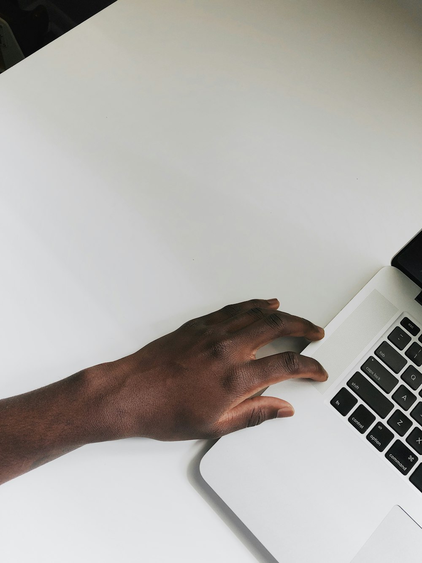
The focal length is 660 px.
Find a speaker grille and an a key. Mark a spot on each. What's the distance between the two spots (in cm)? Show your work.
Speaker grille: pixel (353, 336), depth ≈ 53.9 cm
A key: pixel (370, 395), depth ≈ 51.7 cm
Gap across the image ≈ 4.4 cm
Depth gap = 53.9 − 51.7 = 2.2 cm
Total distance = √(gap across the image² + depth gap²) = √(4.4² + 2.2²) = 4.9 cm
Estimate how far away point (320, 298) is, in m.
0.567
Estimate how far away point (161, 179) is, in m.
0.598
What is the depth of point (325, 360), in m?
0.532
